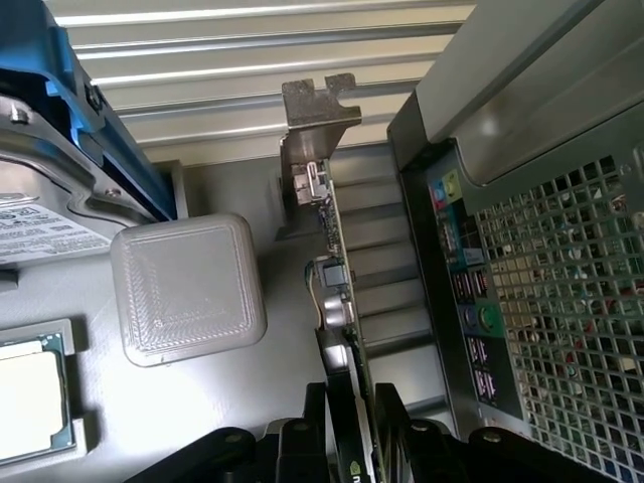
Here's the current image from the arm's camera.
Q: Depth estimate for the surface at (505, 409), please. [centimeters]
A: The surface at (505, 409) sits about 19.1 centimeters away.
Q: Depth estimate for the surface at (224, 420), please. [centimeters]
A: The surface at (224, 420) sits about 20.5 centimeters away.
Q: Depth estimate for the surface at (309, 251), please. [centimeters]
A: The surface at (309, 251) sits about 22.7 centimeters away.
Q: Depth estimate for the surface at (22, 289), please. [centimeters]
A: The surface at (22, 289) sits about 19.9 centimeters away.
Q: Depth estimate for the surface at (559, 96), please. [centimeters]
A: The surface at (559, 96) sits about 12.7 centimeters away.
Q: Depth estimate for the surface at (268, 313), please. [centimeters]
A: The surface at (268, 313) sits about 21.8 centimeters away.
